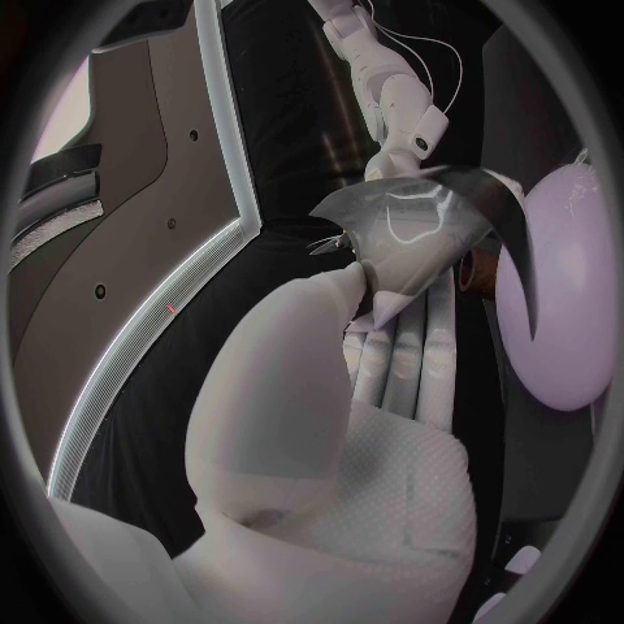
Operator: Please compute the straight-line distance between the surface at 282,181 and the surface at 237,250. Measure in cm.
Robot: approx 66.2 cm
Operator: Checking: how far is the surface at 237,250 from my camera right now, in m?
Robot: Somewhere near 1.549 m.
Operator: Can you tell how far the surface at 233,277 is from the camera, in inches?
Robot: 51.2 in or so.
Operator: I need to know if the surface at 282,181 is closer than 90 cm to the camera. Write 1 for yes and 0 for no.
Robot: 0
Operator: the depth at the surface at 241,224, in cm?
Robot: Maybe 151.7 cm.
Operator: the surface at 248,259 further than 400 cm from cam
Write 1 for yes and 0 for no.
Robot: 0
